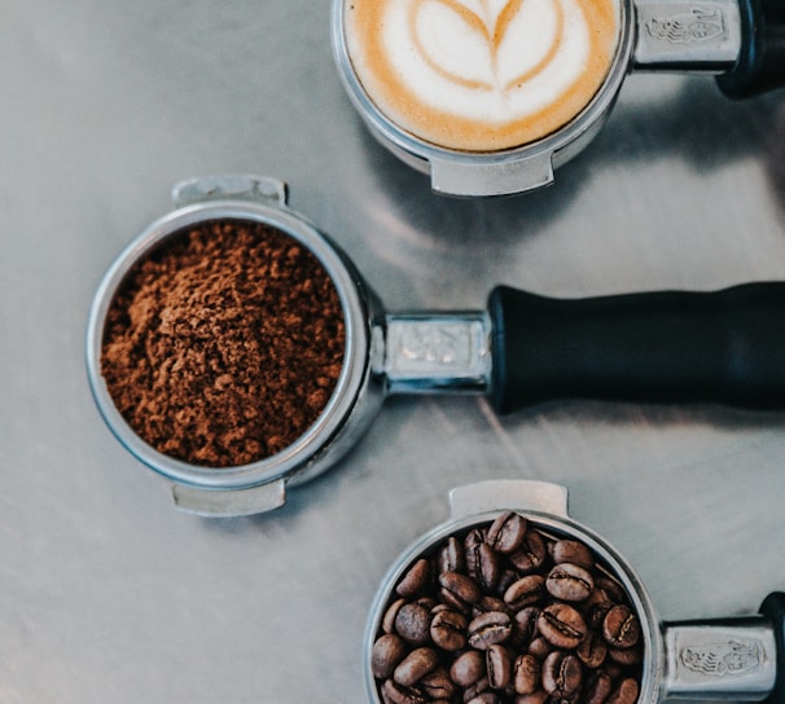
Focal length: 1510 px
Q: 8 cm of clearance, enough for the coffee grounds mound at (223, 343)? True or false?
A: true
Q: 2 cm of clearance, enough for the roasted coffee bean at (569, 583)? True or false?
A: true
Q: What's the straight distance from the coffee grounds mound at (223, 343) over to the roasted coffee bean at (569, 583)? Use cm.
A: 9.8 cm
